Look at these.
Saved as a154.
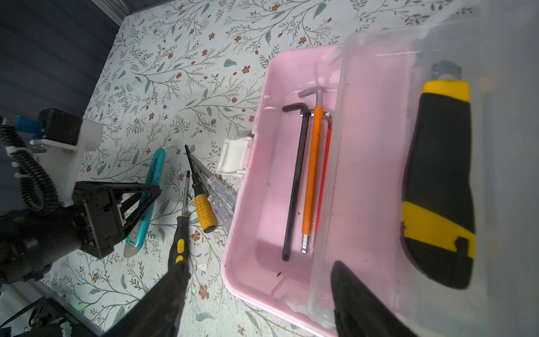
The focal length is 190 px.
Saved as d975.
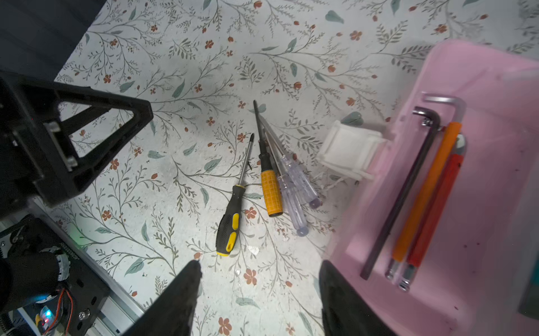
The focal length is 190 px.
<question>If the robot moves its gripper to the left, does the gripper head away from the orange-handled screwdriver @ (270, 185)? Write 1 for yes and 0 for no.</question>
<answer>1</answer>
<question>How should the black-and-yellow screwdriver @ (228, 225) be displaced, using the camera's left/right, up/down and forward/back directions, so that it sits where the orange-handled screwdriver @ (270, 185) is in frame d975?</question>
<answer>right 0.051 meters; up 0.047 meters; forward 0.005 meters</answer>
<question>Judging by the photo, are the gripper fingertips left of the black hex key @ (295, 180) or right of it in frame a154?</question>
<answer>left</answer>
